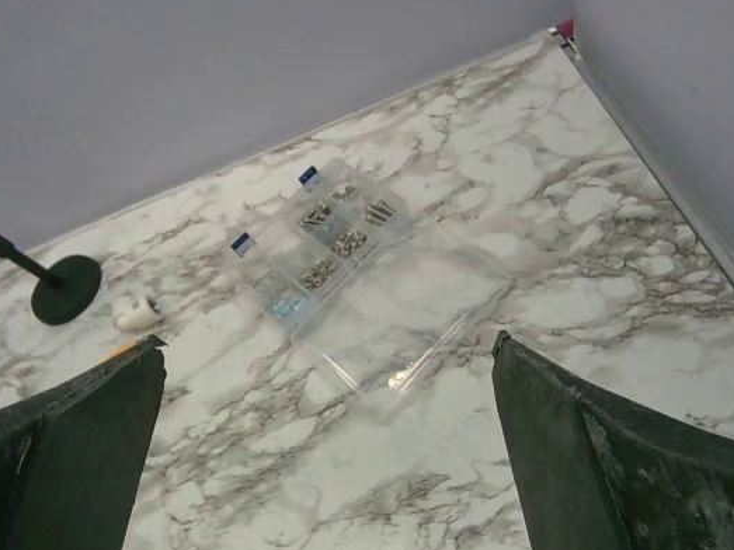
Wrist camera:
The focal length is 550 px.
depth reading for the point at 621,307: 52.5 cm
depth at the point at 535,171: 63.2 cm
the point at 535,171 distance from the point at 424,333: 22.9 cm
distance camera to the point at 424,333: 57.2 cm
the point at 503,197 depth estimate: 62.8 cm
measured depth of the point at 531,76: 70.9 cm
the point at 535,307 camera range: 55.0 cm
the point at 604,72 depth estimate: 70.6 cm
